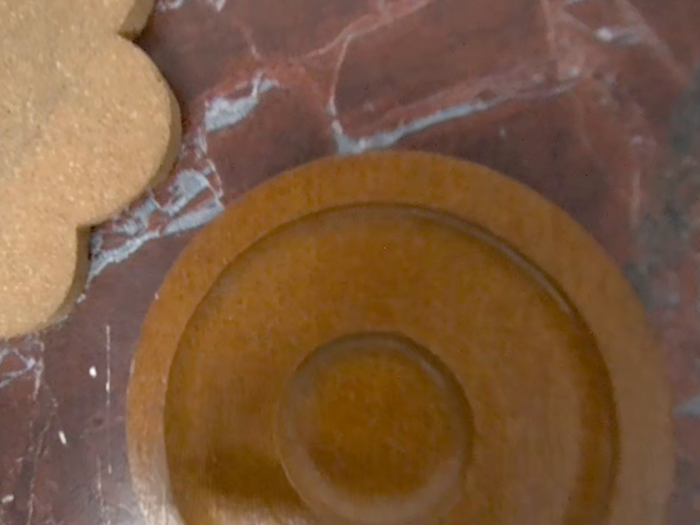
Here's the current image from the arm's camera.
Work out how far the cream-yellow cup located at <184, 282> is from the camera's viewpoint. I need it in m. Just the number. No cream-yellow cup visible
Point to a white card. White card not found
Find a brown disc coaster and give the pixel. <396, 413>
